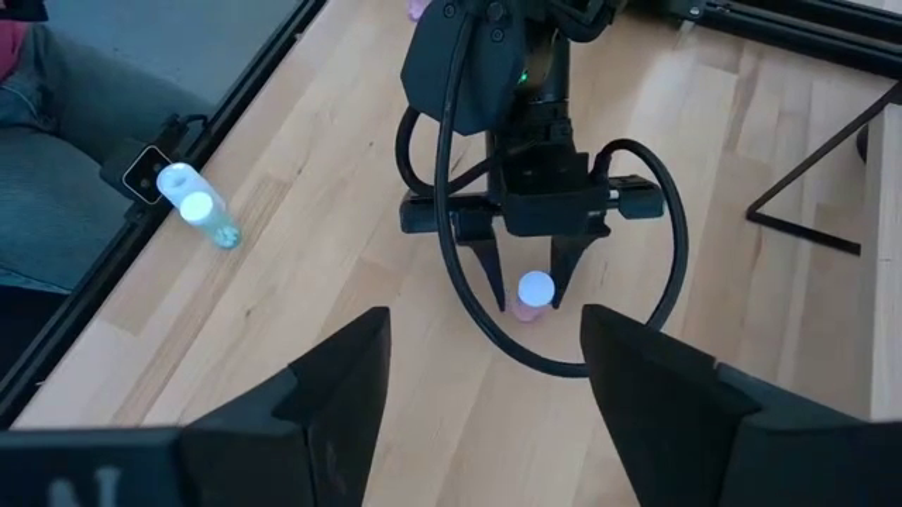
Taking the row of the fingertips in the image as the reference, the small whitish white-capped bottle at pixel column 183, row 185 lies above it.
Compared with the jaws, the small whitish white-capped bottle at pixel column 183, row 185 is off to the left.
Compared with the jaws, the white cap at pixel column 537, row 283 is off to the right.
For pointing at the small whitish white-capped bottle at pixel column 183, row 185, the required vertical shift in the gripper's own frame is down.
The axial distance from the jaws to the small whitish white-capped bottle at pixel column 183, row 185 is 272 millimetres.
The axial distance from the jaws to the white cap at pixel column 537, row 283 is 212 millimetres.
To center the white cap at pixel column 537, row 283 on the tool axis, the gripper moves 52 millimetres to the right and 87 millimetres down.
